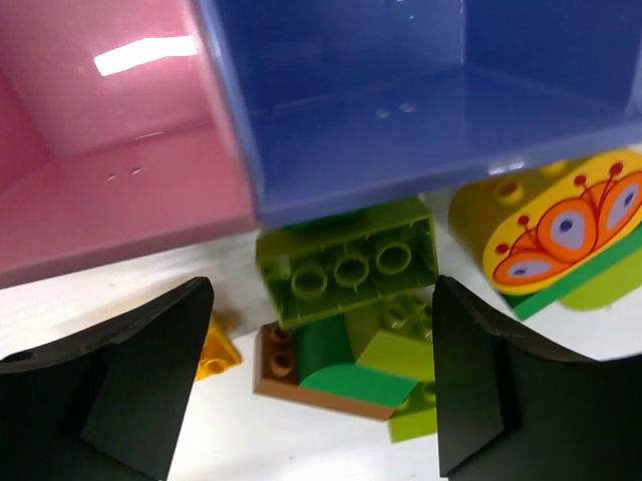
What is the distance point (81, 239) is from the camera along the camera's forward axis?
0.073 metres

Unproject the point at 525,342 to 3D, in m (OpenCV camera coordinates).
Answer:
(0.042, 0.020, 0.081)

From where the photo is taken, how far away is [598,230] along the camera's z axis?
0.445 ft

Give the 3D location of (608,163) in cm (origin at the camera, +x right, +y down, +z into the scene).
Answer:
(9.1, -2.5, 12.3)

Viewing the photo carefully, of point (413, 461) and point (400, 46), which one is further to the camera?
point (413, 461)

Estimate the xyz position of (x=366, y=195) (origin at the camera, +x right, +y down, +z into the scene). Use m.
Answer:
(0.008, -0.008, 0.070)

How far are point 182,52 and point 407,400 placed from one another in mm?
166

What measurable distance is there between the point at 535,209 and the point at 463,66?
5.2 cm

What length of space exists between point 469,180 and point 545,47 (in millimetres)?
48

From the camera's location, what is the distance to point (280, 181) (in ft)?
0.249

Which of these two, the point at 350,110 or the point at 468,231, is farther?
the point at 468,231

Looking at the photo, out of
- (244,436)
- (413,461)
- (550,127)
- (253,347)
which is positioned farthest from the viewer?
(413,461)

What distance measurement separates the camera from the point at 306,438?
0.226 m

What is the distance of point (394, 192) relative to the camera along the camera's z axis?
0.070 metres

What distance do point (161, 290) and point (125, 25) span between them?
97 mm

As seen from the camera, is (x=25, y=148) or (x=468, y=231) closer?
(x=25, y=148)

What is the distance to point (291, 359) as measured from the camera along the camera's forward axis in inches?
6.44

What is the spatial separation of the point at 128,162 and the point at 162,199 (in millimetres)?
38

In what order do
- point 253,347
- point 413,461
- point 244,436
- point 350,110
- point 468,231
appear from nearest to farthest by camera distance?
point 350,110, point 468,231, point 253,347, point 244,436, point 413,461

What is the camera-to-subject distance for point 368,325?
15.5cm

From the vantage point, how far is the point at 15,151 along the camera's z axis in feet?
0.381

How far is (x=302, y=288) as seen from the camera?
5.62 inches

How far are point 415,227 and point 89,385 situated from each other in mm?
111
